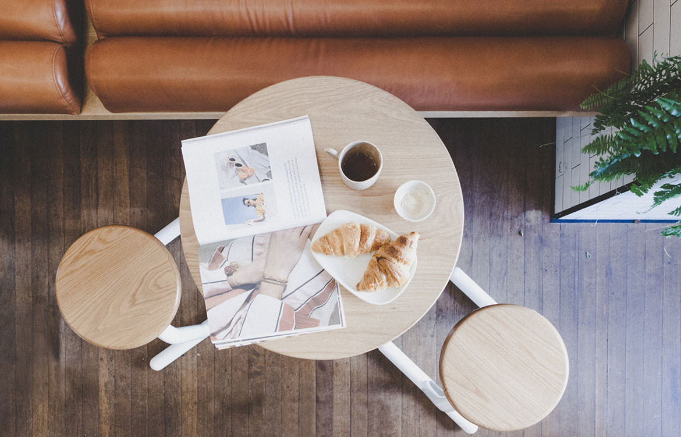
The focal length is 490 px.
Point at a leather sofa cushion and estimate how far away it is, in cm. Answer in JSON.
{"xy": [359, 61], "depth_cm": 120.5}
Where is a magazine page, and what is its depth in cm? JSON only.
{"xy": [267, 288], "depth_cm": 101.3}
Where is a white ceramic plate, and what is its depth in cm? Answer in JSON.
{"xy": [355, 264], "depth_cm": 102.3}
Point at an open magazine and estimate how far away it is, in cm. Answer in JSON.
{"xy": [259, 232], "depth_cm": 103.7}
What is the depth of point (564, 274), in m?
1.610
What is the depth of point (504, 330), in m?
1.153
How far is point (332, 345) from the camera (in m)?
1.003
